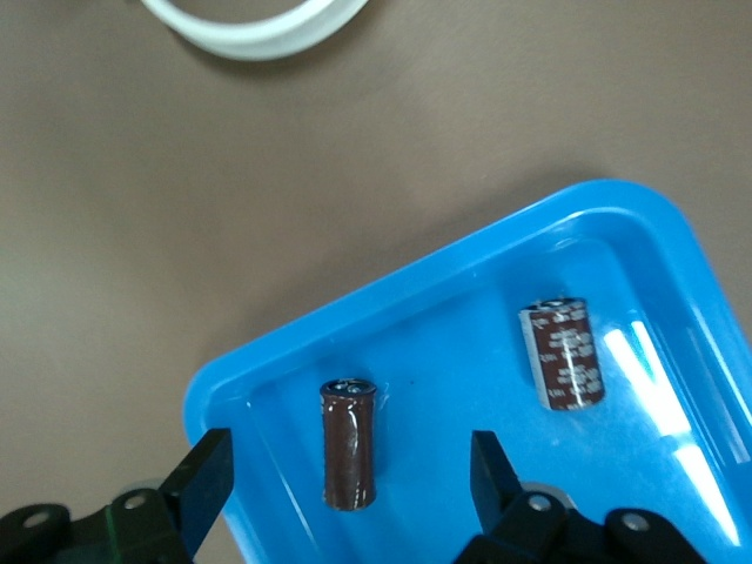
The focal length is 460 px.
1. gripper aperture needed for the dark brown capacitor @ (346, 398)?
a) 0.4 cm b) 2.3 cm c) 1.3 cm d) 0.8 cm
b)
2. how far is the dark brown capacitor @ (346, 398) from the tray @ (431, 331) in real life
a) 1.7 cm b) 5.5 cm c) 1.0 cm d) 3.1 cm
b)
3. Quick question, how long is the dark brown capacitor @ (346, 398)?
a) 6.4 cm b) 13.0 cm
a)
